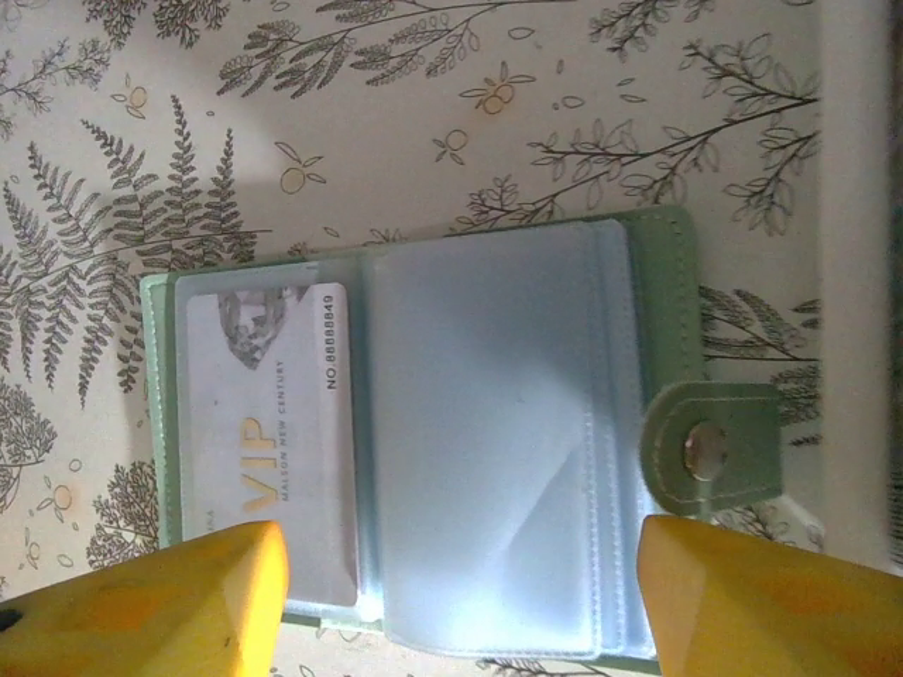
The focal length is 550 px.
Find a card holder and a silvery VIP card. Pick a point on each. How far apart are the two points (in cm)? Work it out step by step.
Card holder: pixel (518, 437), depth ≈ 12.4 cm
Silvery VIP card: pixel (264, 380), depth ≈ 15.1 cm
Gap in the image plane ≈ 6.8 cm
Depth gap = 15.1 − 12.4 = 2.7 cm
Total distance = √(gap in the image plane² + depth gap²) = √(6.8² + 2.7²) = 7.3 cm
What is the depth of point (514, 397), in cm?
12.4
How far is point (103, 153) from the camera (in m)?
0.192
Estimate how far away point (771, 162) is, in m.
0.119
